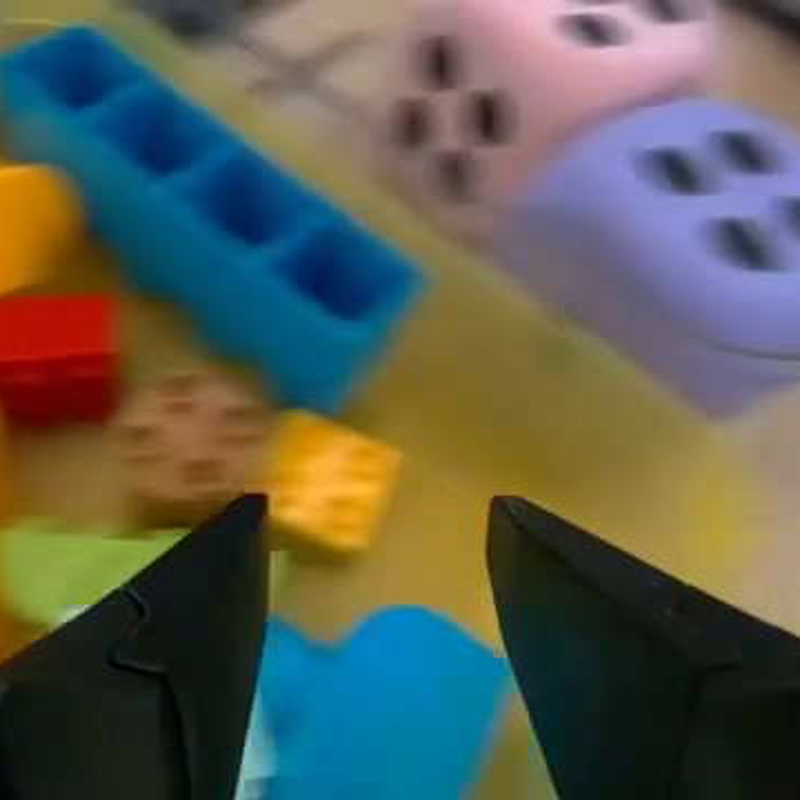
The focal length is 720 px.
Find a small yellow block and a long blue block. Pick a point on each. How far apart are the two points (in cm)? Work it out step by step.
Small yellow block: at (332, 474), depth ≈ 19.4 cm
Long blue block: at (234, 243), depth ≈ 18.1 cm
Difference across the image ≈ 6.4 cm
Depth difference = 19.4 − 18.1 = 1.3 cm
Distance = √(difference across the image² + depth difference²) = √(6.4² + 1.3²) = 6.5 cm
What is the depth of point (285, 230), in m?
0.194
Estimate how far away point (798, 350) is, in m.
0.167
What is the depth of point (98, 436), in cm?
21.0
